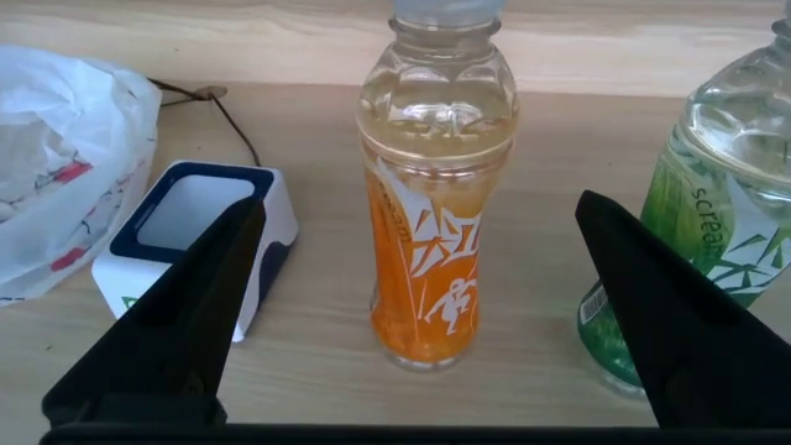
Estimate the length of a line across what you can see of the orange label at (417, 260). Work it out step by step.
Physical size ≈ 4.9 cm
Opposite edges: (376, 260), (476, 260)
Size in the image = 476 - 376 = 100 px
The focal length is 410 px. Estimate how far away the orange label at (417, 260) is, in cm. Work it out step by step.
Depth = focal length × physical size / size in the image = 410 × 4.9 / 100 = 20.1 cm
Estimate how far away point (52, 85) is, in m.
0.447
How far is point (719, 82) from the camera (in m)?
0.154
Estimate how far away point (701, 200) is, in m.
0.160
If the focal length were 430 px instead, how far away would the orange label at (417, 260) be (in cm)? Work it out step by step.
Depth = focal length × physical size / size in the image = 430 × 4.9 / 100 = 21.1 cm
